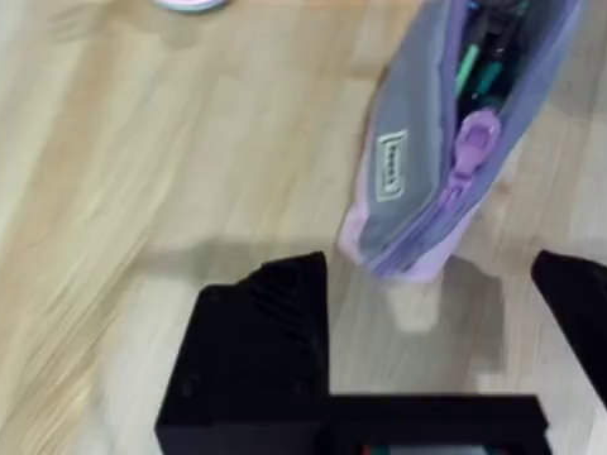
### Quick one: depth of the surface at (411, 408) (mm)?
102 mm

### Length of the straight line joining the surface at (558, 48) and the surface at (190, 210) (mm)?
242 mm

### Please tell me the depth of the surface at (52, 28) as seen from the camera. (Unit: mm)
338 mm

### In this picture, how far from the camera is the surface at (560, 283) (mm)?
181 mm

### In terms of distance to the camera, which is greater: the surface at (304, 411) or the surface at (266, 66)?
the surface at (266, 66)

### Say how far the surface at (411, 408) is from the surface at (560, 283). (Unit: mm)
113 mm

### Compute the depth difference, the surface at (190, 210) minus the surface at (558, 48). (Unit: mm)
77 mm

